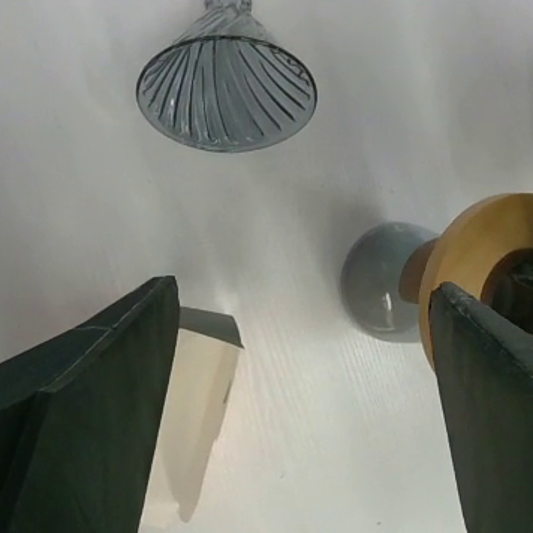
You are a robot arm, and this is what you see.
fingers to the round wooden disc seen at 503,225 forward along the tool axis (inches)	4.7
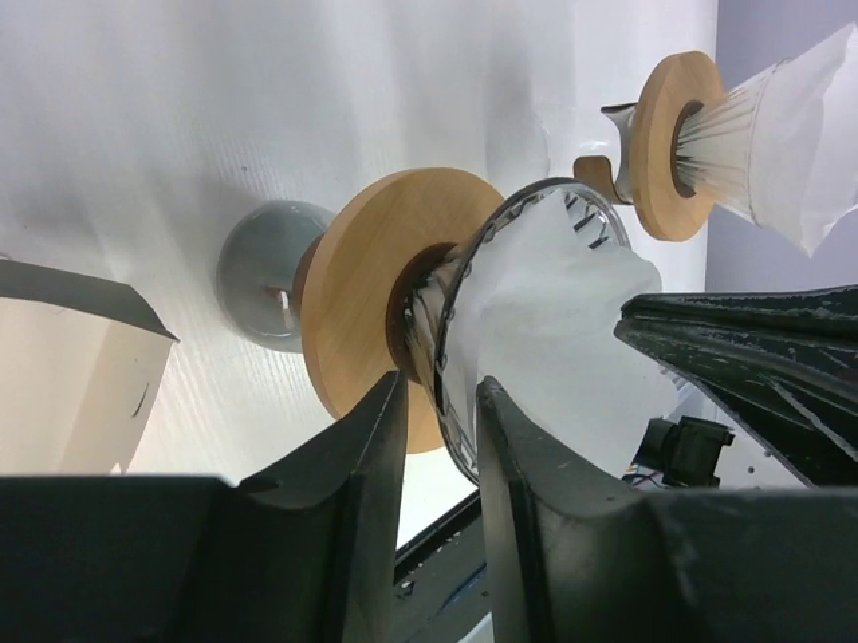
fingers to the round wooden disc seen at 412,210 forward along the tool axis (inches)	3.0
